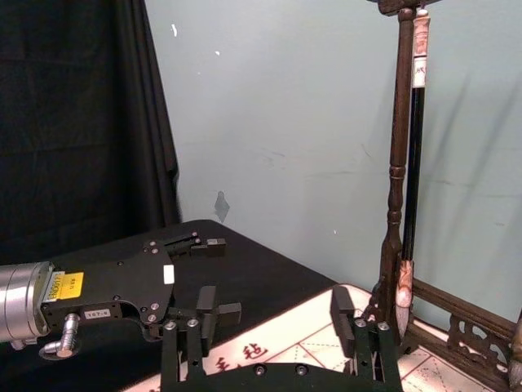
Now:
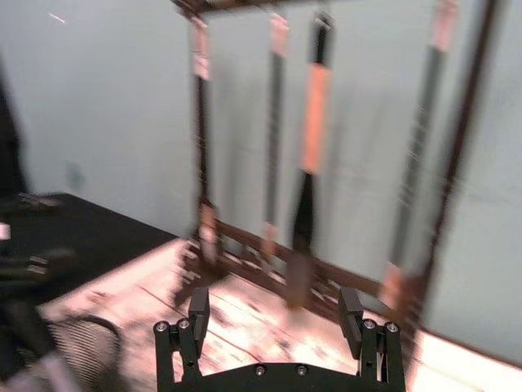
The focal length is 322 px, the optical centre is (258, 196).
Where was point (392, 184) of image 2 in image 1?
out of view
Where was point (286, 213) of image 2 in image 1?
hidden
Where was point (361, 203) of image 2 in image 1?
out of view
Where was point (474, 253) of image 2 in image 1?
out of view
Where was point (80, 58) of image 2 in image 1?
[166, 67]
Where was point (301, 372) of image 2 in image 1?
on the gripper
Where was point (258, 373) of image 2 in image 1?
on the gripper
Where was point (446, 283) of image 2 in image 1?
out of view
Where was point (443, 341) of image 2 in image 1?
out of view
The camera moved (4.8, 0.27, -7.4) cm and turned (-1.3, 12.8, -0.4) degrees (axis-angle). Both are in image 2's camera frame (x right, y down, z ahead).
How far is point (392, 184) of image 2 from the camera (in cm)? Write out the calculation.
In image 1: out of view, so can't triangulate
Depth ~ 37.6 cm
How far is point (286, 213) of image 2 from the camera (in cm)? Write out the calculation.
In image 1: hidden, so can't triangulate
Depth ~ 48.7 cm
